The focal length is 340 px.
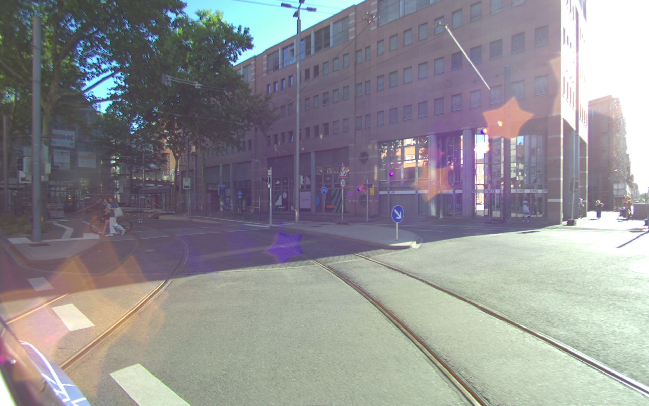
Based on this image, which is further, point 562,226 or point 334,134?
point 334,134

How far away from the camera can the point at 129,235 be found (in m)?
13.8

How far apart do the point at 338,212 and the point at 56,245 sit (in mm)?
26263

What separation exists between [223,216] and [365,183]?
13.8m

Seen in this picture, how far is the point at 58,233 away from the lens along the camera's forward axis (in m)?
13.7

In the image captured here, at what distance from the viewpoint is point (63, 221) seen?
743 inches

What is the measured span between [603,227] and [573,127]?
441 inches

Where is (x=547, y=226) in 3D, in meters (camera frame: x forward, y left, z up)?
(18.97, -12.82, -1.33)

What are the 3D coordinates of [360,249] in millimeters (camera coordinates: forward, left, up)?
(9816, -1205, -1356)

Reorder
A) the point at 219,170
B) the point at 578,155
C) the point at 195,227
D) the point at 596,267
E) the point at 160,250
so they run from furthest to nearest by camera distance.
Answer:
the point at 219,170 → the point at 578,155 → the point at 195,227 → the point at 160,250 → the point at 596,267

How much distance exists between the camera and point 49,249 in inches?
351

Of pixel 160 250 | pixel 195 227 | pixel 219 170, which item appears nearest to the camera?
pixel 160 250

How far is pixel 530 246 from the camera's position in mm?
10221

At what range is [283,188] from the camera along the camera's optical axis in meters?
40.9

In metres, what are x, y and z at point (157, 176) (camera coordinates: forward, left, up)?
(60.47, 29.15, 4.38)

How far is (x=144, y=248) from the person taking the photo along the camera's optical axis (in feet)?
32.8

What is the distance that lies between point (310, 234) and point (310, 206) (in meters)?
22.8

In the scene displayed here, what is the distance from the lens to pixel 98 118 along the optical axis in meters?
44.1

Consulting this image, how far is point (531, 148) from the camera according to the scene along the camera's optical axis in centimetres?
2564

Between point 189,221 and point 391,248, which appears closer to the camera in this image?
point 391,248

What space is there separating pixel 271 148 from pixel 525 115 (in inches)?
1083

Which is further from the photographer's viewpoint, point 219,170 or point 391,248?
point 219,170

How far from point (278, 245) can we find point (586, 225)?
57.5 feet
